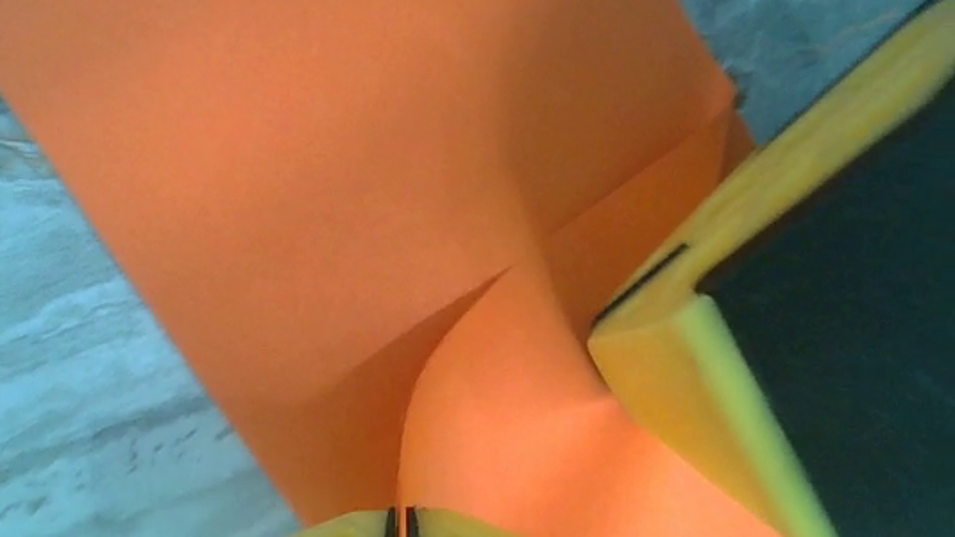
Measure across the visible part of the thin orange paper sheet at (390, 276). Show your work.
Actual size ≈ 9.5 cm
Endpoints: (215, 397), (709, 56)
Apparent size = √((709 - 215)² + (397 - 56)²) = 600 px
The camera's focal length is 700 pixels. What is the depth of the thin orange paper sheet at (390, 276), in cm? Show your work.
Distance = focal length · actual size / apparent size = 700 · 9.5 / 600 = 11.1 cm
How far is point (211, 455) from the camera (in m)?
0.103
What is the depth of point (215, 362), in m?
0.103
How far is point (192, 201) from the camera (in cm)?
10.1
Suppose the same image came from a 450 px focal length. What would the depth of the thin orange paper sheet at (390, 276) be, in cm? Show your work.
Distance = focal length · actual size / apparent size = 450 · 9.5 / 600 = 7.1 cm
